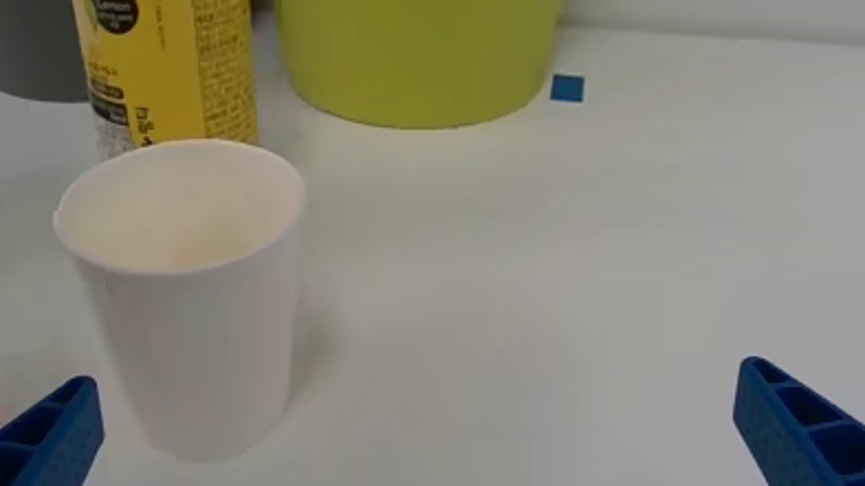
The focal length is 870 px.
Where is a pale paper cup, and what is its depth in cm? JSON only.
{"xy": [192, 280], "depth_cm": 22.5}
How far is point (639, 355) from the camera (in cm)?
31.8
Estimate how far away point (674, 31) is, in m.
0.600
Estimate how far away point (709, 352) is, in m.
0.320
